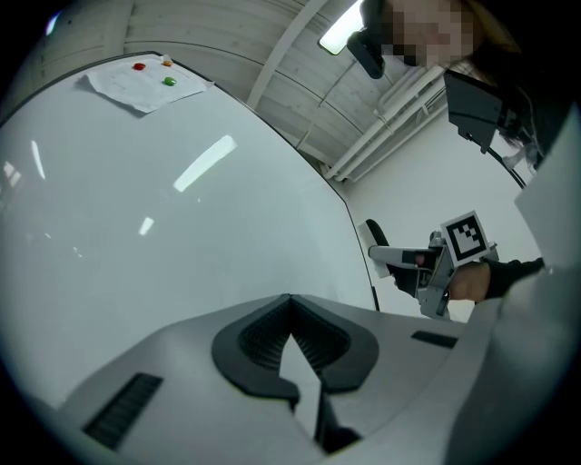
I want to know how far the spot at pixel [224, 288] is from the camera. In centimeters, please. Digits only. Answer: 13.8
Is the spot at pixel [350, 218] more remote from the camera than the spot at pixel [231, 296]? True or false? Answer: True.
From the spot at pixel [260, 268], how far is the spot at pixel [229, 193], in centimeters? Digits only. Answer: 12.0
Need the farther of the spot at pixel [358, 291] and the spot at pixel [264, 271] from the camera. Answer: spot at pixel [358, 291]
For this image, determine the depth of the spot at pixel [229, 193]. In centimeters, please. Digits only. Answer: 19.2
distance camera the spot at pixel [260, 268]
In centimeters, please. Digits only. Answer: 18.7
